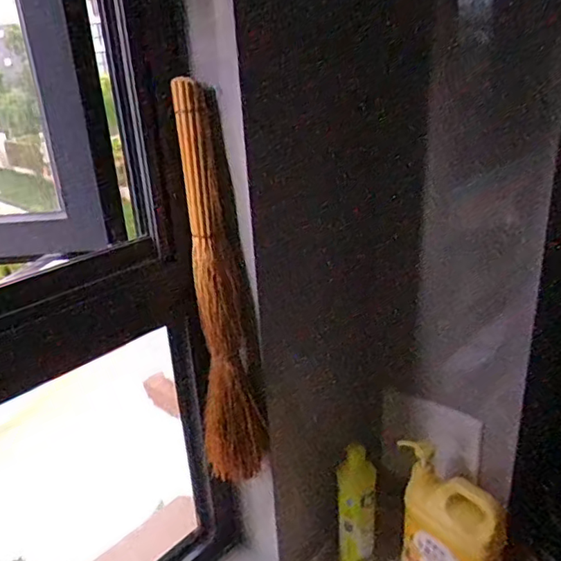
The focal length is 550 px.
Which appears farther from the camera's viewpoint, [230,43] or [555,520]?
[555,520]

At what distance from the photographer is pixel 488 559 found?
755 millimetres

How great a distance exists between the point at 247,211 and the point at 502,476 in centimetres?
58.3

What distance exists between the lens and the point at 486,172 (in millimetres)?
596

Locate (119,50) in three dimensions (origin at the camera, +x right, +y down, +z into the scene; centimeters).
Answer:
(-17.1, -24.4, 58.6)

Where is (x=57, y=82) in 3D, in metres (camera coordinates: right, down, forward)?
(-0.242, -0.215, 0.601)

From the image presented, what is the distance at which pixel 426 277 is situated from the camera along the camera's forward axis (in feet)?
2.59

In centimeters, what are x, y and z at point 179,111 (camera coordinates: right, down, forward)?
(-11.0, -18.4, 60.1)

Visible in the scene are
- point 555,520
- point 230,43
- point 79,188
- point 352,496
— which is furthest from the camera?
point 352,496

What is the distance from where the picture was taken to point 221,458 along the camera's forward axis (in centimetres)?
71.9

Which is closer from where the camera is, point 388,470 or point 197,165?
point 197,165

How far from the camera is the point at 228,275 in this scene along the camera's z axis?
662 mm

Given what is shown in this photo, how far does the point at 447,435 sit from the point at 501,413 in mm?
102

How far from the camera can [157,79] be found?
60.2 centimetres

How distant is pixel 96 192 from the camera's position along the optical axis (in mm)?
651

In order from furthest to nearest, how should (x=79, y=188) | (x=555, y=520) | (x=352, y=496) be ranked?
(x=352, y=496), (x=555, y=520), (x=79, y=188)

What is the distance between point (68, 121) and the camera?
0.62 m

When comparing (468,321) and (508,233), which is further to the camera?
(468,321)

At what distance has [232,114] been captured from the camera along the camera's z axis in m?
0.59

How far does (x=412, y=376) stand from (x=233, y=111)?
0.51 meters

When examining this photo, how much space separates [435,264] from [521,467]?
312 mm

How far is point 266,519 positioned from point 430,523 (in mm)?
239

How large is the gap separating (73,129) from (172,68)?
133mm
